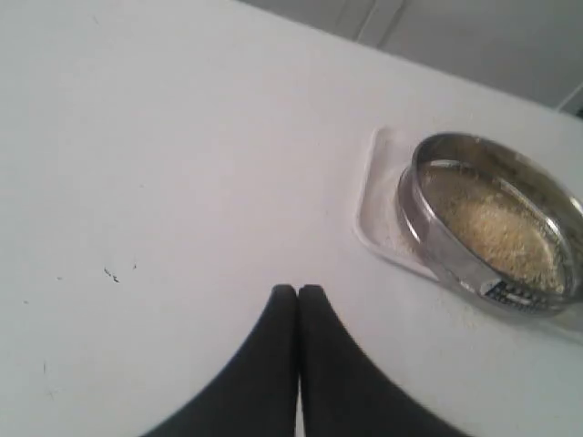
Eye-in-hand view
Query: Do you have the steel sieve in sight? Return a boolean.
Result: true
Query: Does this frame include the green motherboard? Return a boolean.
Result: false
